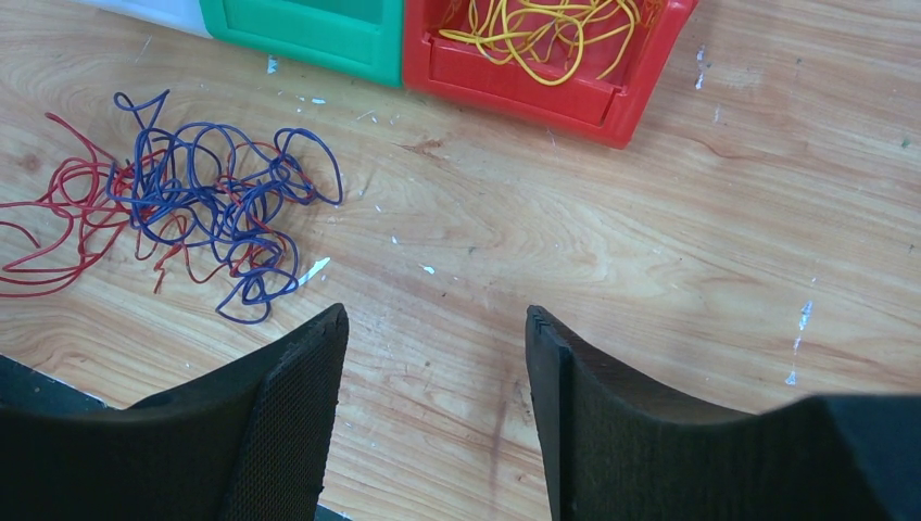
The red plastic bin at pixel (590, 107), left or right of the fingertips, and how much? 7 centimeters right
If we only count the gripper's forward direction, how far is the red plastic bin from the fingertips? about 12 centimeters
